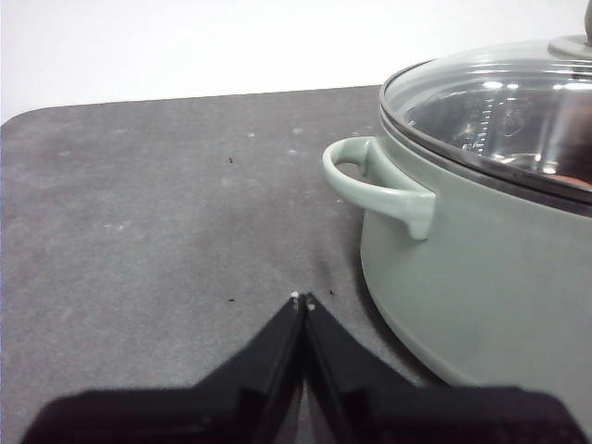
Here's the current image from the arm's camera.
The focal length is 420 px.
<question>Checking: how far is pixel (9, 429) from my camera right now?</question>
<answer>22.4cm</answer>
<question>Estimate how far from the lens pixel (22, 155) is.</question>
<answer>53.1cm</answer>
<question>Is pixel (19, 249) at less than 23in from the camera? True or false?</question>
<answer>true</answer>
